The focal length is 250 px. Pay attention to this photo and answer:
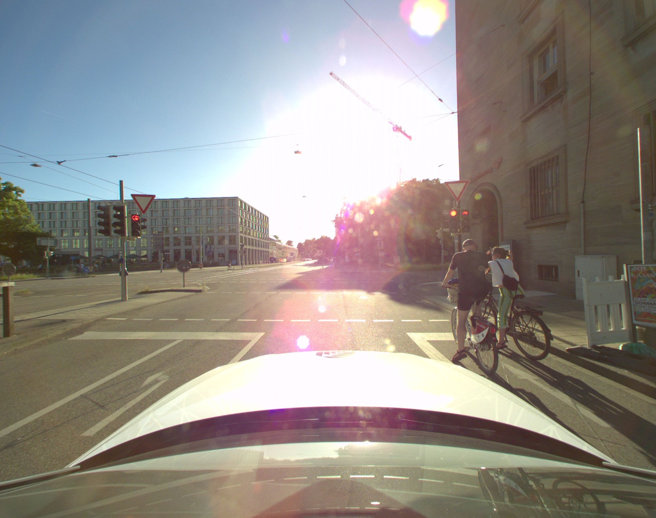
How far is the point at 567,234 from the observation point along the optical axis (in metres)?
7.87

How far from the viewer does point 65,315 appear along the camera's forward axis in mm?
6783

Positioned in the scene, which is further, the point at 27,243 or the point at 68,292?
the point at 27,243

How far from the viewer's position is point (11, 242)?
3565cm

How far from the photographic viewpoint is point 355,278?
19.0 meters

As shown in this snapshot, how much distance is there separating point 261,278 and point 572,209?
17.7 meters

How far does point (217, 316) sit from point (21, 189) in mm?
62912

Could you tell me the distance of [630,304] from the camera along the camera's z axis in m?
3.64

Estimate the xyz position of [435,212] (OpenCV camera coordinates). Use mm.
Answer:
(18353, -7931, 43675)

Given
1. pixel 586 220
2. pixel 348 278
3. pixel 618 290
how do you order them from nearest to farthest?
pixel 618 290, pixel 586 220, pixel 348 278

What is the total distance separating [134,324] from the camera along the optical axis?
5943 millimetres

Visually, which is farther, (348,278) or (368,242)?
(368,242)

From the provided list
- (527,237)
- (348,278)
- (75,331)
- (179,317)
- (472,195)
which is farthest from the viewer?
(348,278)

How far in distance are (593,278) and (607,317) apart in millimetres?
613

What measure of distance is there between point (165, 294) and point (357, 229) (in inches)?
1443

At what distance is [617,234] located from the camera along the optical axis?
6.46m

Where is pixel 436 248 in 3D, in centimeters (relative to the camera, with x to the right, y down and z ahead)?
(1778, -159, 4196)

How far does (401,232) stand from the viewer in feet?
139

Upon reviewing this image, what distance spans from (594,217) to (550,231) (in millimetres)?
1442

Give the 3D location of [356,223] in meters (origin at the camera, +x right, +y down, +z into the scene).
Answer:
(4.38, -5.98, 44.33)

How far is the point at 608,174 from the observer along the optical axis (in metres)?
6.60

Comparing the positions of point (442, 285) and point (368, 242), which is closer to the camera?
point (442, 285)

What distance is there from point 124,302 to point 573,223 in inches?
596
